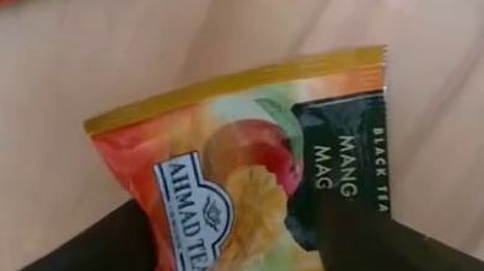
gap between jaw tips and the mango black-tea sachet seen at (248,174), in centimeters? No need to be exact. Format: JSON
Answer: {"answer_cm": 2}
